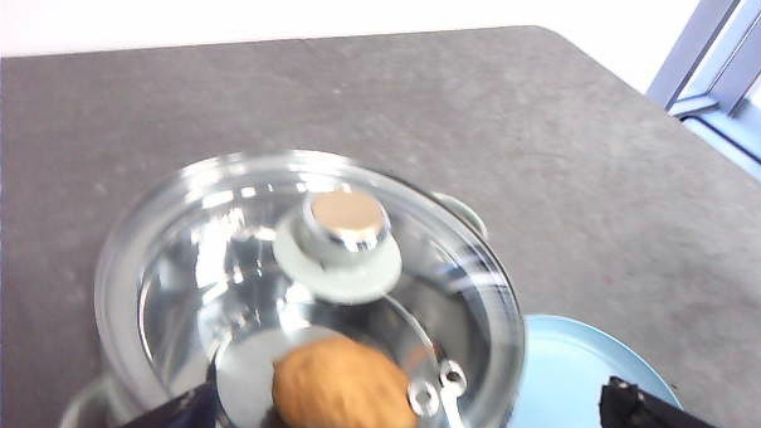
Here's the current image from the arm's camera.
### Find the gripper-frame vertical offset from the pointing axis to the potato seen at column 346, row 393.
down: 10 cm

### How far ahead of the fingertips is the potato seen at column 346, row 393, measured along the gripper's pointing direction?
17 cm

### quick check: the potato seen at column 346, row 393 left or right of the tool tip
left

